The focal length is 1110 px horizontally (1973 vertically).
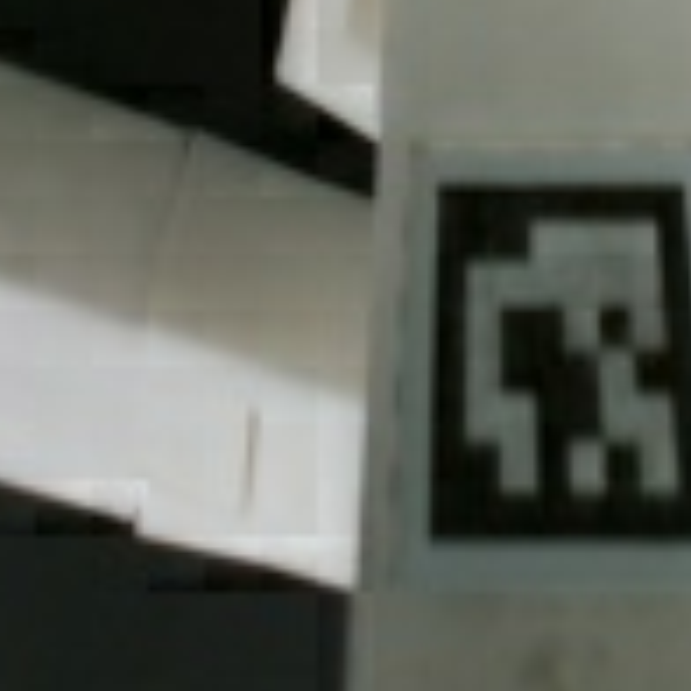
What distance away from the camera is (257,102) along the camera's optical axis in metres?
0.180

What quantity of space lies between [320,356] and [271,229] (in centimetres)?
1.7

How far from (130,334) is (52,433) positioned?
16 mm

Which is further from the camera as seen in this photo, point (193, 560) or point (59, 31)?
point (193, 560)

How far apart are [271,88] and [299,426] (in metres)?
0.033

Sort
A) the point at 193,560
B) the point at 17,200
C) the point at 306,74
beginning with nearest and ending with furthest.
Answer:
the point at 306,74
the point at 17,200
the point at 193,560

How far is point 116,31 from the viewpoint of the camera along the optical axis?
0.179m

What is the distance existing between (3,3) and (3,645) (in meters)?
0.080

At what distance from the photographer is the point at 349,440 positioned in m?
0.165

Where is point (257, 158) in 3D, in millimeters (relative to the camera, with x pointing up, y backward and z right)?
(17, -184, -14)

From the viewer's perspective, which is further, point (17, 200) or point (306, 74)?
point (17, 200)

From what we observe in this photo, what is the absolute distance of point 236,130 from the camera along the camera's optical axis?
0.182 m

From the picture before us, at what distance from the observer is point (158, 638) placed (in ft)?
0.732

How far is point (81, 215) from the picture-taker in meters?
0.170

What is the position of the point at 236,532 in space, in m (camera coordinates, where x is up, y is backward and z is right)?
(-0.016, -0.172, -0.016)

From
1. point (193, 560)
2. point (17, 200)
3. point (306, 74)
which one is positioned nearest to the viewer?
point (306, 74)

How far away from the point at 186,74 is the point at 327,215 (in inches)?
0.99

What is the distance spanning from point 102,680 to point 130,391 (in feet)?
0.241

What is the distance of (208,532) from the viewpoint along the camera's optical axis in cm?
17.2

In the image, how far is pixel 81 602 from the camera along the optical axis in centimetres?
22.2

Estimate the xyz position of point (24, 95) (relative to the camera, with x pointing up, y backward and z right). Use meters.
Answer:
(0.022, -0.181, -0.049)

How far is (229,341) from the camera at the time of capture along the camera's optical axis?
0.164m
